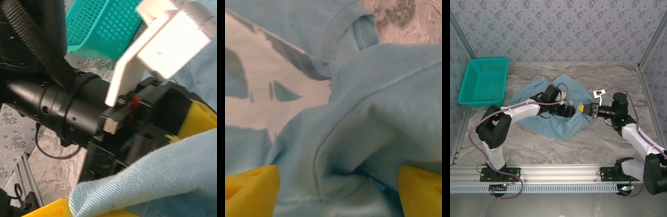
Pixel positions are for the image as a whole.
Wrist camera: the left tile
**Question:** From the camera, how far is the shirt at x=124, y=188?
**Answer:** Approx. 76 mm

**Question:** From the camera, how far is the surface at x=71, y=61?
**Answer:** Approx. 786 mm

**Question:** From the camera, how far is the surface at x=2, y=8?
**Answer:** Approx. 142 mm

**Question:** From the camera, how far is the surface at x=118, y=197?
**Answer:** Approx. 75 mm

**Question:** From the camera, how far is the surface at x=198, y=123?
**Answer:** Approx. 209 mm

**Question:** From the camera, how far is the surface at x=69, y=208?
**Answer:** Approx. 78 mm

